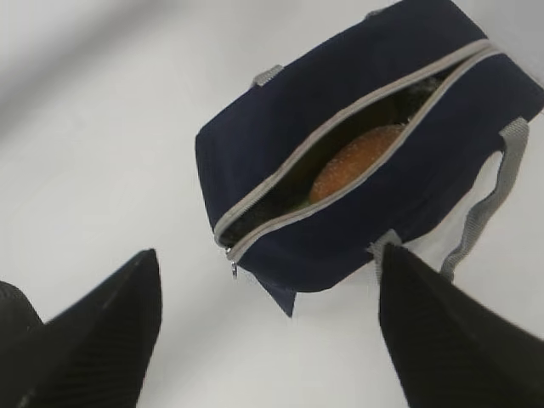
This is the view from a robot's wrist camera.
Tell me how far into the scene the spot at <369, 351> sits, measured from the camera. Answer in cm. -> The camera is 40.1 cm from the spot at <369, 351>.
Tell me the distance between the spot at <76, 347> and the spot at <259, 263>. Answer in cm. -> About 20.6 cm, straight-line.
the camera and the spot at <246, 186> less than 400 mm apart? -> Yes.
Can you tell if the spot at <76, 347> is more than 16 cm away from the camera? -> No.
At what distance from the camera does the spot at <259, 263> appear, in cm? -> The camera is 27.5 cm from the spot at <259, 263>.
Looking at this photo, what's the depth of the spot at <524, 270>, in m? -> The spot at <524, 270> sits about 0.425 m away.
